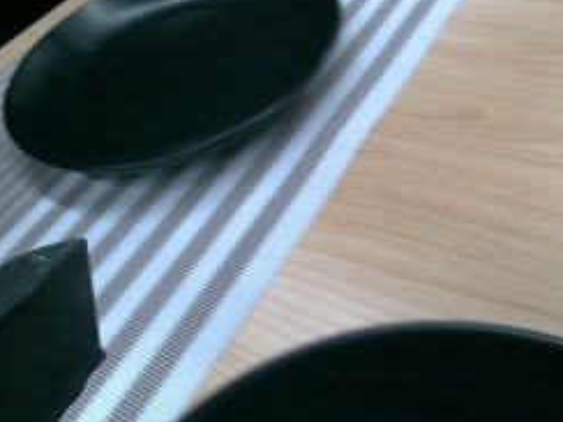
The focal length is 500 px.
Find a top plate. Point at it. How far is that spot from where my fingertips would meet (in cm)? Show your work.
Where the fingertips would meet: pixel (337, 252), depth ≈ 11.2 cm
Top plate: pixel (169, 70), depth ≈ 32.2 cm
Forward = object depth - fingertip depth = 32.2 - 11.2 = 21.0 cm
Right of the fingertips ≈ -9.1 cm
Down from the fingertips ≈ -10.5 cm
Distance = √(forward² + right² + down²) = √(21.0² + (-9.1)² + (-10.5)²) = 25.2 cm
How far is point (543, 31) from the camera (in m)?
0.282
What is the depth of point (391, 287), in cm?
20.1
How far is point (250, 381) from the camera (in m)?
0.147
